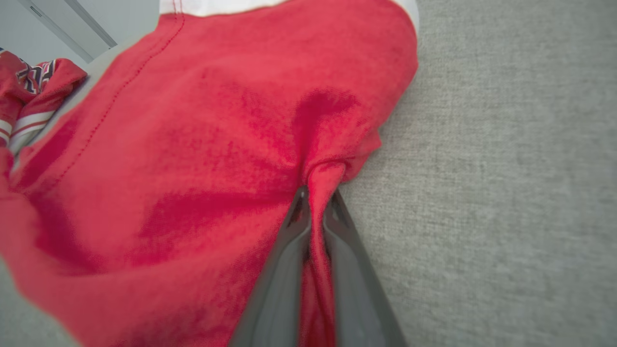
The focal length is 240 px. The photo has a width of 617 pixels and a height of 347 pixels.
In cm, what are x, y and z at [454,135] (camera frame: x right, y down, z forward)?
(5.9, -1.5, 9.6)

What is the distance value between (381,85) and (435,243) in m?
0.06

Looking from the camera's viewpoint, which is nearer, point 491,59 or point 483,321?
point 483,321

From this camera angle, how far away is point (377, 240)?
0.279ft

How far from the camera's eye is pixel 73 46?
30.77 inches

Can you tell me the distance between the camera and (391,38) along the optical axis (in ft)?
0.30

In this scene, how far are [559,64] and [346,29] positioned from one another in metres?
0.10

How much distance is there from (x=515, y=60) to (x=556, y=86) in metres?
0.02

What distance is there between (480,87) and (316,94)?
76mm

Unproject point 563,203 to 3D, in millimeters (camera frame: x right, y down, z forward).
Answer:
(81, 10, 73)

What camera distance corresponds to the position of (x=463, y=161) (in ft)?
0.29

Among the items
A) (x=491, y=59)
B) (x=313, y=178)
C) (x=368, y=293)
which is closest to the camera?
(x=368, y=293)

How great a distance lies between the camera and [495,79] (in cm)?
10.4

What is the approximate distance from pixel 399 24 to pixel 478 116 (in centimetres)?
4.9

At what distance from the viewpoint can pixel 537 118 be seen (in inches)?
3.51

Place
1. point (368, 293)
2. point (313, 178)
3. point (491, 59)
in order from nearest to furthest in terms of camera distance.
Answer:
point (368, 293), point (313, 178), point (491, 59)

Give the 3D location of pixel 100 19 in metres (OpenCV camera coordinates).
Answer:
(-0.721, -0.532, 0.782)

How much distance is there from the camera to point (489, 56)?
0.368ft

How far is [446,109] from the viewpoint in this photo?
0.10 metres

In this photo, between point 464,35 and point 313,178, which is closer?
point 313,178

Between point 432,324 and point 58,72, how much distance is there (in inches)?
17.40

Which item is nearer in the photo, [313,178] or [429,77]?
[313,178]

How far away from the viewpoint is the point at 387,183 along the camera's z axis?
9.4cm
